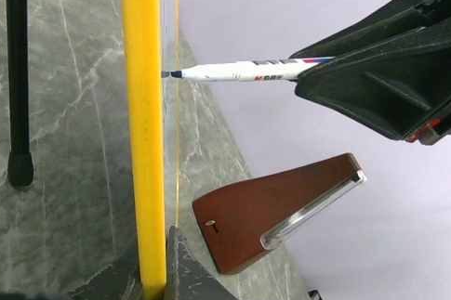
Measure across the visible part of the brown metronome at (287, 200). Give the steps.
Real size ≈ 20.0 cm
Edge pixels: (206, 241), (358, 165)
Size in the image = √((358 - 206)² + (241 - 165)²) = 170 px
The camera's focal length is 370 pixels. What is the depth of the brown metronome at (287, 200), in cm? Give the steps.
Depth = focal length · real size / size in the image = 370 · 20.0 / 170 = 43.5 cm
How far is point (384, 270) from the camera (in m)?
0.67
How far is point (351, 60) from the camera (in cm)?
18.1
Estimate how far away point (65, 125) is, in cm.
35.7
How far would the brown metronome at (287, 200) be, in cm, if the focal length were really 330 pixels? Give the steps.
Depth = focal length · real size / size in the image = 330 · 20.0 / 170 = 38.8 cm
